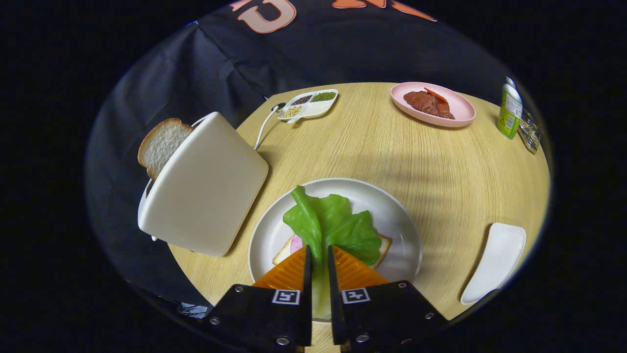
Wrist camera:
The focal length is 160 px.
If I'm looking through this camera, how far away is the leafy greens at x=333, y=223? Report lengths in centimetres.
That's 15.5 centimetres.
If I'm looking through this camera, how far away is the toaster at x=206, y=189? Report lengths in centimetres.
That's 17.5 centimetres.
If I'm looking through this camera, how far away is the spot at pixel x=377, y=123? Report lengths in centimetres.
That's 28.6 centimetres.
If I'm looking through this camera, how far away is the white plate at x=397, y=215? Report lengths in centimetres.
That's 16.0 centimetres.
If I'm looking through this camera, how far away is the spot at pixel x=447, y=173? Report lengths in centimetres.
That's 17.9 centimetres.
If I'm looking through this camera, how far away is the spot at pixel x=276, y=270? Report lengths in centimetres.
That's 9.5 centimetres.
